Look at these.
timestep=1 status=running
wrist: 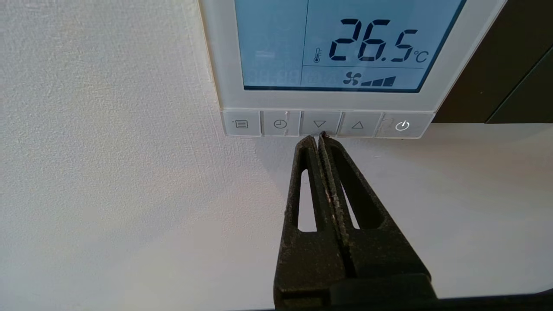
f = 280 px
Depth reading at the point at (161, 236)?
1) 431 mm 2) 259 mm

2

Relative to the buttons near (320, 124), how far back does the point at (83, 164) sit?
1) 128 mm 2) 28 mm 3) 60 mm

3

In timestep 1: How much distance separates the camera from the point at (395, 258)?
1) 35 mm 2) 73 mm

2

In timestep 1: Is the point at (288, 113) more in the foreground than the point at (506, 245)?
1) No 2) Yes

2

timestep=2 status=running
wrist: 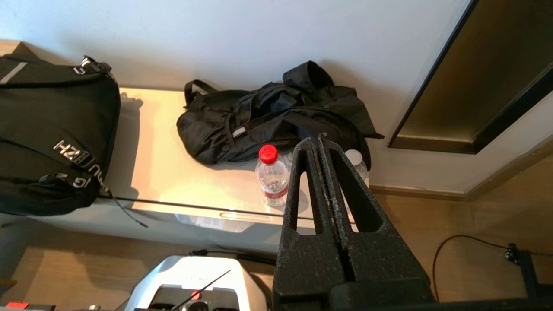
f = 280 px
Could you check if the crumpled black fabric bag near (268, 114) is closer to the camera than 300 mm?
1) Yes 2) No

2

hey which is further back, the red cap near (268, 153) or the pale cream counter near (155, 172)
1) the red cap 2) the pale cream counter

2

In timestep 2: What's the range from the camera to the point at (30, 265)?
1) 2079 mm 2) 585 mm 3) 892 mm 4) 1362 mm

4

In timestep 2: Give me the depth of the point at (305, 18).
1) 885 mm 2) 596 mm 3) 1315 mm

2

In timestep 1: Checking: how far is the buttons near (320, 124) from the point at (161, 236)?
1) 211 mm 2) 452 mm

1

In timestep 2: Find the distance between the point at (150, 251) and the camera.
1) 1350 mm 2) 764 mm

1

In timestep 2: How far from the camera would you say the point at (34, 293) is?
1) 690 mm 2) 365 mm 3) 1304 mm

3

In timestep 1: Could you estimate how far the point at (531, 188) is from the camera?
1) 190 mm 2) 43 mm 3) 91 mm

1

